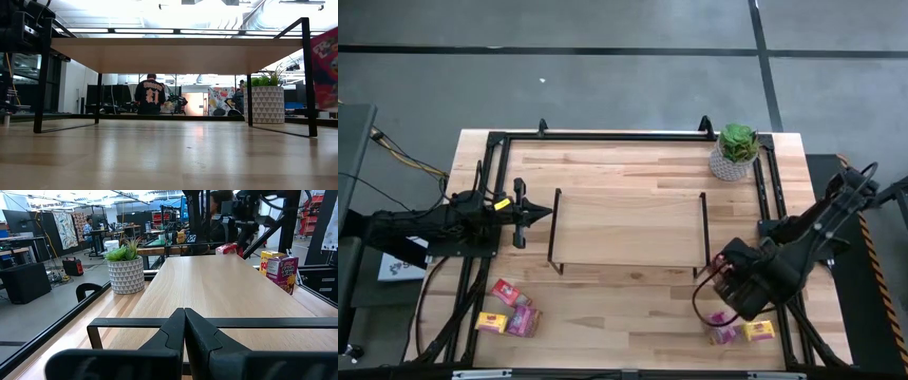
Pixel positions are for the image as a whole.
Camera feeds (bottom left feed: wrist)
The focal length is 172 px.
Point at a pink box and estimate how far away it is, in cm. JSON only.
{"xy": [282, 272], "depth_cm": 50.0}
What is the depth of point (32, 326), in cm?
224.1
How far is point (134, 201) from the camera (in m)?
4.675
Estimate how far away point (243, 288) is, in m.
0.246
